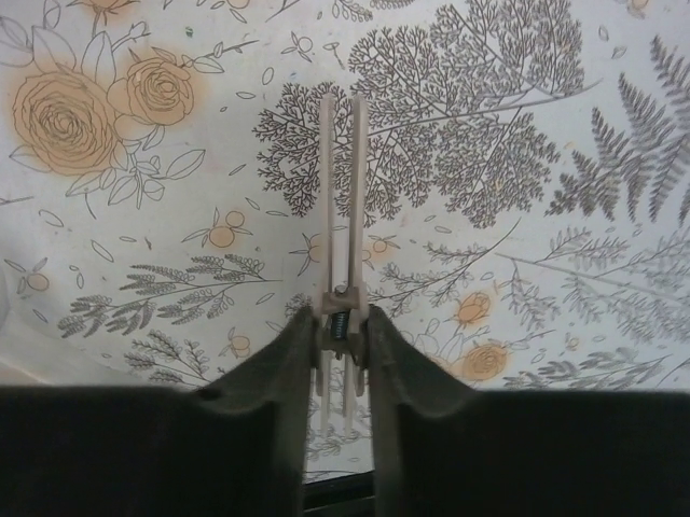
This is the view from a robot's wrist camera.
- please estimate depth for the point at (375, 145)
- 194 millimeters
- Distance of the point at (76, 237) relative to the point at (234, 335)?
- 88 millimeters
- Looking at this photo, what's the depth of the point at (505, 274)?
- 230 millimeters
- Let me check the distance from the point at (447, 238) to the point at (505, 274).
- 41 millimeters
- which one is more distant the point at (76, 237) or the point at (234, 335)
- The point at (234, 335)
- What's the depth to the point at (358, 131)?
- 190 millimeters
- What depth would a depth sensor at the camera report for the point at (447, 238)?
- 217 millimeters
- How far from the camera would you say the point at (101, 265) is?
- 199 millimeters
